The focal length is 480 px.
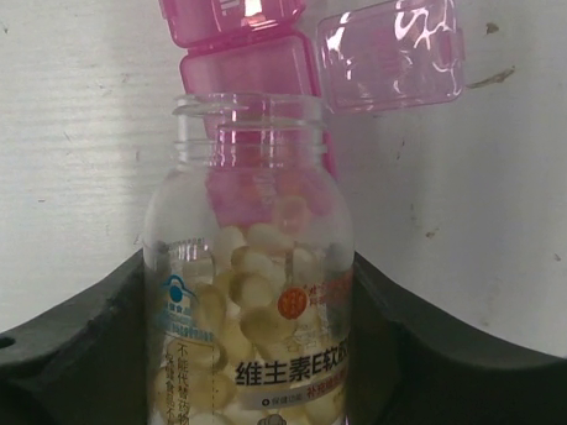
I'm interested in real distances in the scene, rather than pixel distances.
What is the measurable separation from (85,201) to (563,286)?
0.179 meters

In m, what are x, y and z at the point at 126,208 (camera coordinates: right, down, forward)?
(-0.058, -0.002, 0.173)

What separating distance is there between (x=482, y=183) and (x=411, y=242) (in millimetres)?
32

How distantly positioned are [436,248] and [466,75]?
0.202ft

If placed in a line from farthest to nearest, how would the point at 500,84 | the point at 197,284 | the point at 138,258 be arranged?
the point at 500,84, the point at 138,258, the point at 197,284

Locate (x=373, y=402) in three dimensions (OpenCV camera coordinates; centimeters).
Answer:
(1.8, 3.8, 9.8)

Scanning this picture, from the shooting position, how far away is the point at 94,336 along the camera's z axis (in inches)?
3.11

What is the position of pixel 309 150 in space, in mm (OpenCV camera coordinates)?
(6, -14, 111)

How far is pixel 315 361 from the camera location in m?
0.103

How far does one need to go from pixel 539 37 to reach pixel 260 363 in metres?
0.139

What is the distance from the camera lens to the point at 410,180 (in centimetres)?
17.2

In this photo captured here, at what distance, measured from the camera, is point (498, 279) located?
18.3 centimetres

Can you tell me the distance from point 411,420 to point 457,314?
4.74 inches

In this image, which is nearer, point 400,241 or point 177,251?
point 177,251

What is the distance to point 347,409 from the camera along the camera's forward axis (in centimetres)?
12.0

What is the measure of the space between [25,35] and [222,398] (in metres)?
0.136

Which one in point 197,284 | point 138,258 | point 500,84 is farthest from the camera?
point 500,84

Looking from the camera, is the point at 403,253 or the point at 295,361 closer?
the point at 295,361

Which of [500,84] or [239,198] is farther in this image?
[500,84]

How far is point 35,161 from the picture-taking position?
0.167 m

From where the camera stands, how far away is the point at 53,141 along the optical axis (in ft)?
0.543

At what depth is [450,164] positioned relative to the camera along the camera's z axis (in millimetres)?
171

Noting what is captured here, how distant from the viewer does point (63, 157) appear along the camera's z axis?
0.167 metres
